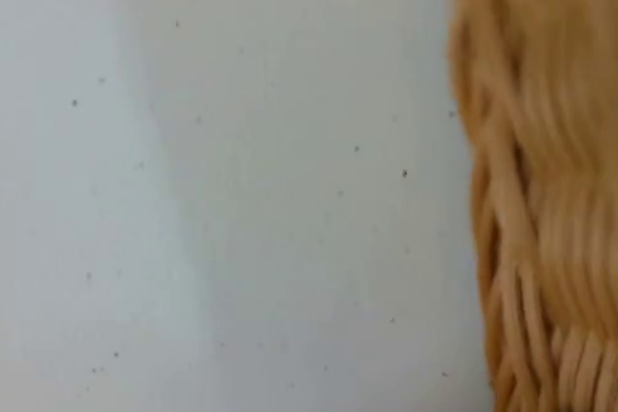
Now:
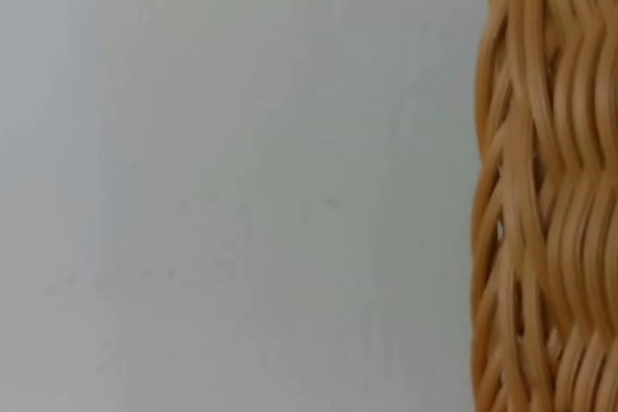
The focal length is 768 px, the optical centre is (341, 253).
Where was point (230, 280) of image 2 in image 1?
out of view
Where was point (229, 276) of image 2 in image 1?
out of view
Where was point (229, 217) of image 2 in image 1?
out of view
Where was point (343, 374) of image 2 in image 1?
out of view
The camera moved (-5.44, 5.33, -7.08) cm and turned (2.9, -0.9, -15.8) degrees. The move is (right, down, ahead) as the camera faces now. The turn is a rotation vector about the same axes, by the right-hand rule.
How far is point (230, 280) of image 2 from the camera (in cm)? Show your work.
Match in image 1: out of view, so can't triangulate
Depth ≈ 17.7 cm
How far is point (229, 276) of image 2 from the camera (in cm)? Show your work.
Match in image 1: out of view, so can't triangulate
Depth ≈ 17.7 cm
